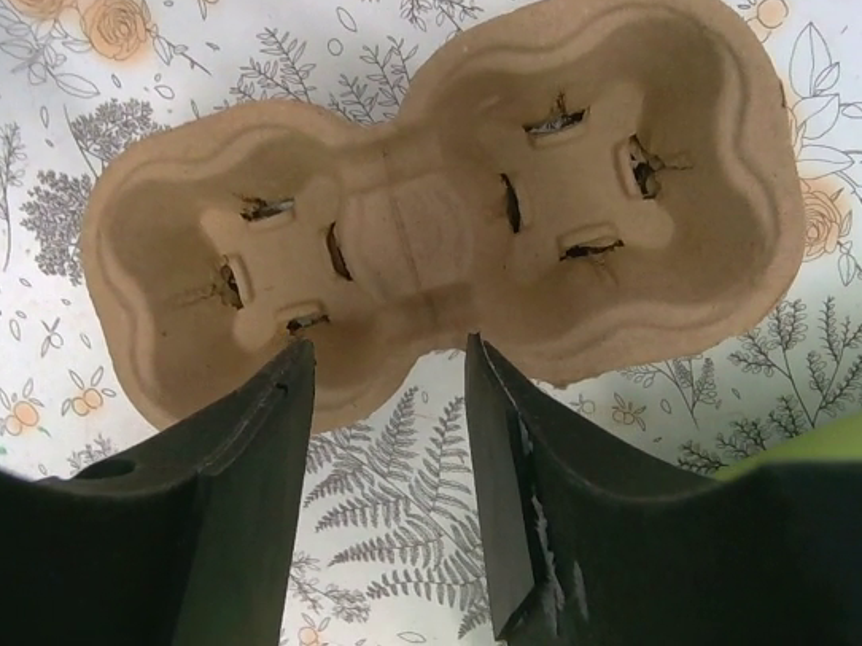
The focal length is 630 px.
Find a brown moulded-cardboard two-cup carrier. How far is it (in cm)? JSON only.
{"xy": [576, 194], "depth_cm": 21.4}
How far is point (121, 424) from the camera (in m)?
0.288
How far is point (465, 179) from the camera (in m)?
0.197
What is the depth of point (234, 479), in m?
0.076
